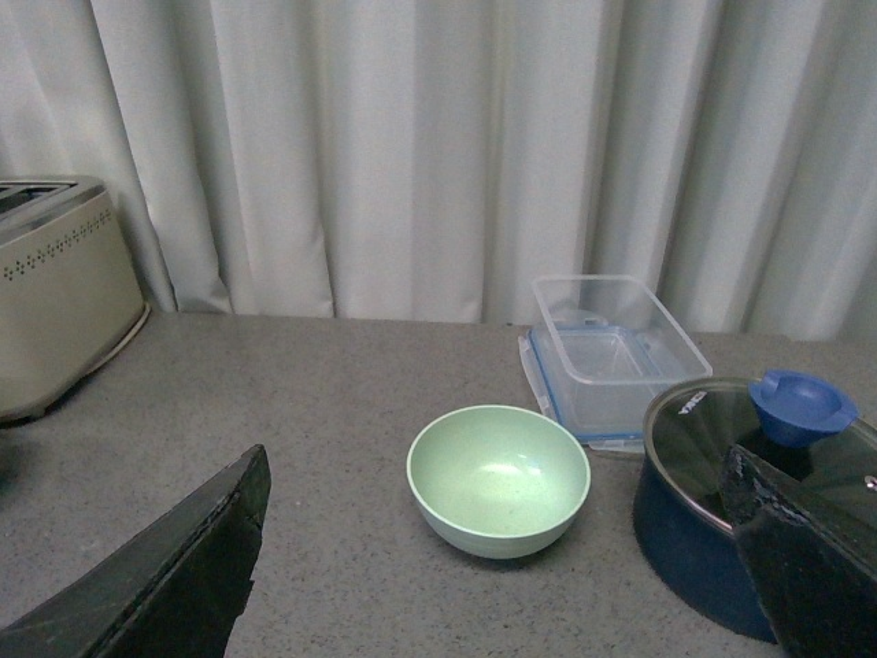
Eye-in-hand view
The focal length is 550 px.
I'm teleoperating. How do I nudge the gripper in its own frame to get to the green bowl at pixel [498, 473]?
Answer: right 0.040 m, down 0.260 m, forward 0.263 m
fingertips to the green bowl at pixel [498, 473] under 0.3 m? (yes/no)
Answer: no
